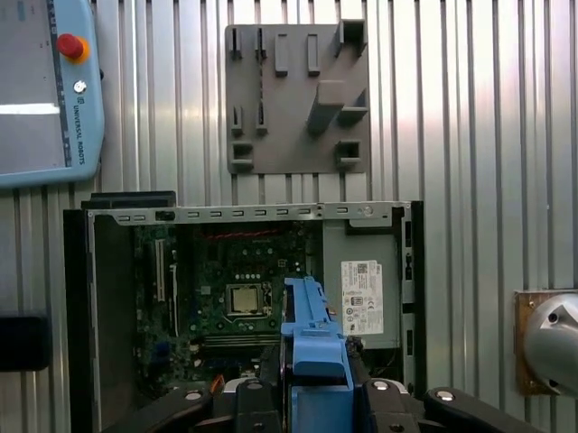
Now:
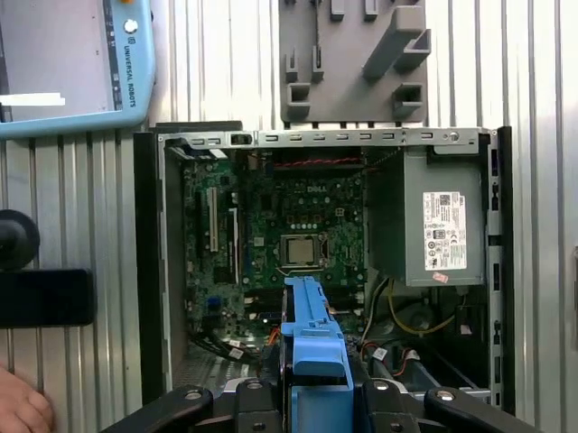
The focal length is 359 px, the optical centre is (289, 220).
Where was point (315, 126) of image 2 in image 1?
[261, 177]
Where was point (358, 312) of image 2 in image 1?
hidden
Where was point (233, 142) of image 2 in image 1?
[157, 219]
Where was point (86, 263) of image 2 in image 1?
[41, 311]
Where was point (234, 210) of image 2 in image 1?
[174, 267]
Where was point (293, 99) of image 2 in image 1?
[236, 156]
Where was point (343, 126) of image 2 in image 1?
[289, 177]
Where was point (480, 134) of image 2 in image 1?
[393, 208]
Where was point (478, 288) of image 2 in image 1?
[396, 349]
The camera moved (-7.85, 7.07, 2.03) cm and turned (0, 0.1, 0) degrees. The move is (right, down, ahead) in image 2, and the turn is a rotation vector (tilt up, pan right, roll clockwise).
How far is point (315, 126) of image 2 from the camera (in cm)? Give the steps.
Match in image 1: (261, 177)
Lens distortion: small
With the camera's turn undone = (261, 177) rotated by (0, -0.1, 0) degrees = (260, 177)
Shift in x = 260 − 315 = -55 px
Pixels from centre = 260 − 289 = -29 px
Depth = (focal length × move right − pixels from centre × move ahead) / shift = (359 × (-7.85) − (-29) × 2.03) / (-55) = (-2818.15 − (-58.87)) / (-55) = -2759.28 / (-55) = 50.2 cm
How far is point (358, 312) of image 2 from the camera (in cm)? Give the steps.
Match in image 1: hidden, so can't triangulate
Depth ≈ 49.0 cm
